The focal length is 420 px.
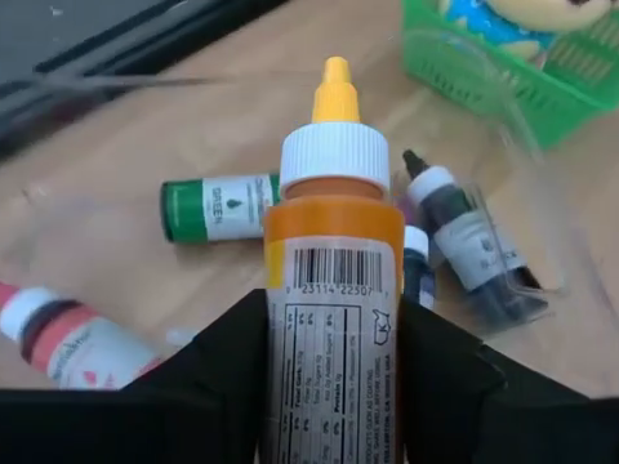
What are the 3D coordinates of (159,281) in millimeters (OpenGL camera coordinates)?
(-85, -28, -231)

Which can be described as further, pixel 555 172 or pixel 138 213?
pixel 555 172

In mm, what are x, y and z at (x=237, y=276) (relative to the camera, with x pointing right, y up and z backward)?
(-41, -25, -237)

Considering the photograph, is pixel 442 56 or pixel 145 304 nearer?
pixel 145 304

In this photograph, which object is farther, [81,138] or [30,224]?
[81,138]

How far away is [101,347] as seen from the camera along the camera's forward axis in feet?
0.585

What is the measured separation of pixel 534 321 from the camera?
24.1 cm

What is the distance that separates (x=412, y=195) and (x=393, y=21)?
0.645ft

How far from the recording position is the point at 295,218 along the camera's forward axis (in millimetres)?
87

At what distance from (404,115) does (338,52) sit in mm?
82

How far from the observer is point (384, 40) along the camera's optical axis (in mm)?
355

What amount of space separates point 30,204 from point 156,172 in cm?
8.0

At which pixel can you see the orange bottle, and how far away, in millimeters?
(332, 276), 82 millimeters

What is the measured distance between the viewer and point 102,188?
0.258m

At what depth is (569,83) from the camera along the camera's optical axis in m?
0.341

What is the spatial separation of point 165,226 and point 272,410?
16.2 cm

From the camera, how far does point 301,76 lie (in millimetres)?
324

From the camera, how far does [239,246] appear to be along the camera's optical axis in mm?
246
